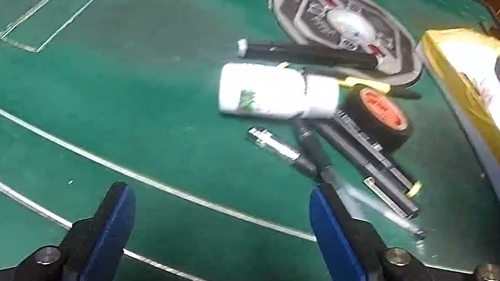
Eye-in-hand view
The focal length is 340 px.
### If this photo were cut into a left photo and a right photo, which one, left or right, would the black tape roll mostly fit into?
A. right
B. left
A. right

### If you faced the camera, which of your ears, left or right, would be nearer to the black tape roll?
A. left
B. right
A. left

